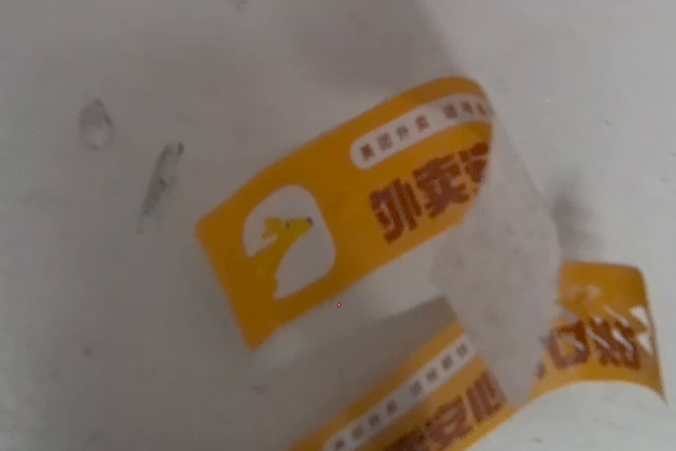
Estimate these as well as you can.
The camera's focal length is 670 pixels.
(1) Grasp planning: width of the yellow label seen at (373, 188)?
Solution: around 2.0 cm
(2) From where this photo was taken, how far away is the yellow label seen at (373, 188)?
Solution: around 9.2 cm
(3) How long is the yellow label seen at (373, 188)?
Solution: around 4.3 cm
